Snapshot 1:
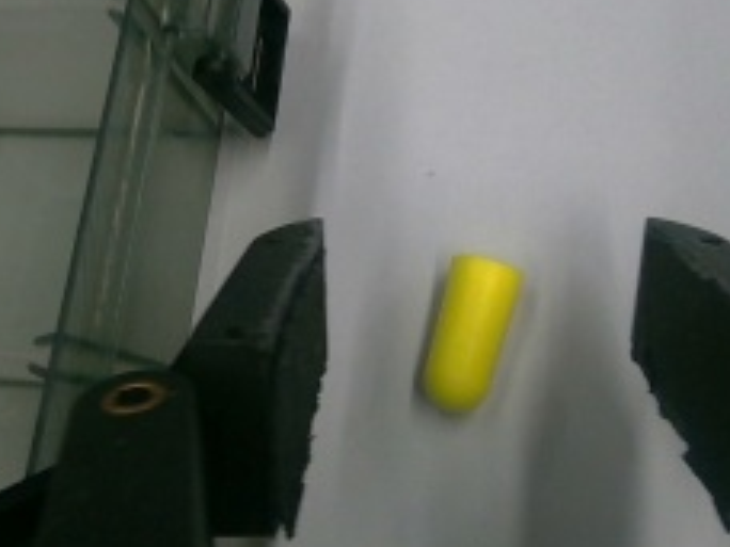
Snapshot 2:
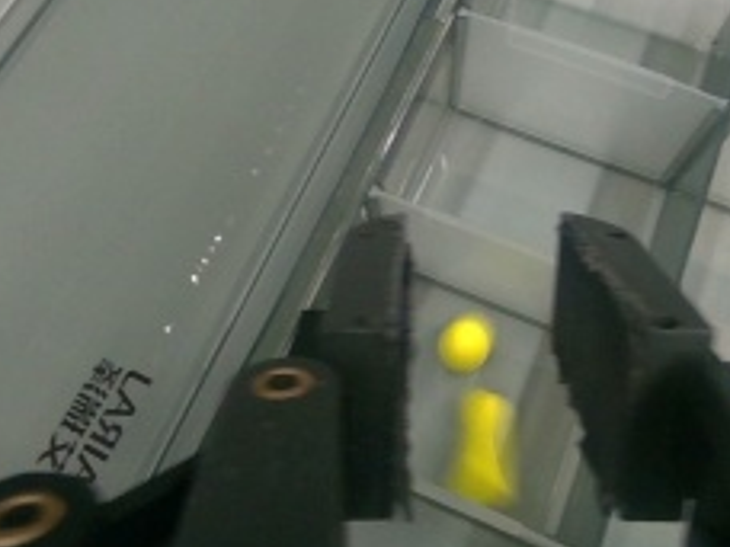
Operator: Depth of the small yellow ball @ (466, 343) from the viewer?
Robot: 15.2 centimetres
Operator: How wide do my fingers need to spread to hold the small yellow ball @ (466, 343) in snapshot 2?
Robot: 1.1 centimetres
